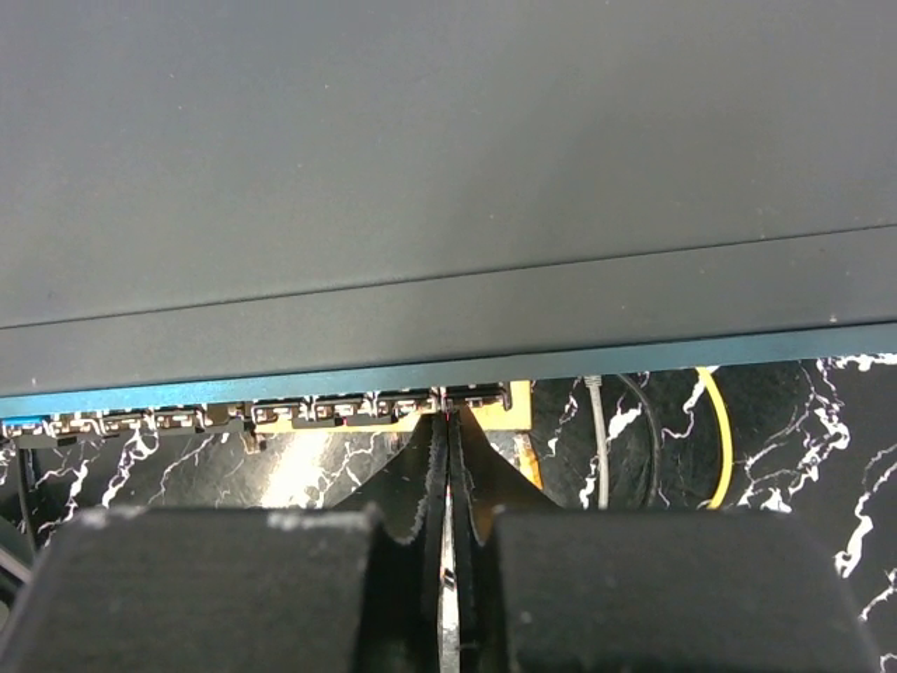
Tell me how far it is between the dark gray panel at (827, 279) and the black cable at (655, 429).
My estimate is 0.330 m.
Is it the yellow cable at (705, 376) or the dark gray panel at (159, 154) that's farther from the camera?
The yellow cable is deeper.
